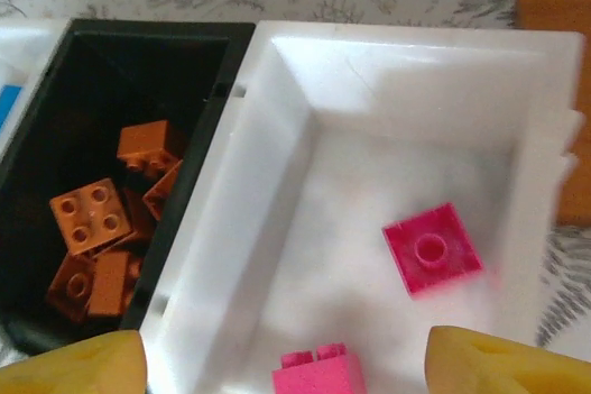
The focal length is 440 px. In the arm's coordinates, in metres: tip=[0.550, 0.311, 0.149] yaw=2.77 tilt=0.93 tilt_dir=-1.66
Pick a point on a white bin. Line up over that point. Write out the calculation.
White bin: pixel (546, 139)
Spot straight below the gripper: (380, 368)
Gap right in the picture ≈ 0.070 m
Gap up in the picture ≈ 0.060 m
Picture right, in the arm's axes = (cos(yaw), sin(yaw)) = (cos(2.77), sin(2.77)) = (-0.932, 0.363)
Picture up, in the arm's axes = (-sin(yaw), cos(yaw)) = (-0.363, -0.932)
Move = gap right * picture right + gap up * picture up = 0.070 * (-0.932, 0.363) + 0.060 * (-0.363, -0.932) = (-0.087, -0.031) m
Target = tip + move = (0.550, 0.311) + (-0.087, -0.031) = (0.463, 0.280) m
Distance to move = sqrt((-0.087)^2 + (-0.031)^2) = 0.092 m
Already lined up (within 0.02 m)? 0.092 >= 0.02, so no
